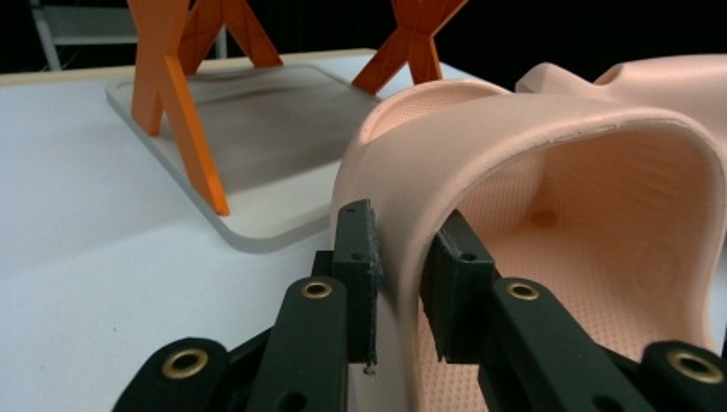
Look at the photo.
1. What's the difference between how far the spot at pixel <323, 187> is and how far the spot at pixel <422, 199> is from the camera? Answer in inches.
7in
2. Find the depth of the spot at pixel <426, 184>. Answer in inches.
4in
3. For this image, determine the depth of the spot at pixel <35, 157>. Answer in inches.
10in
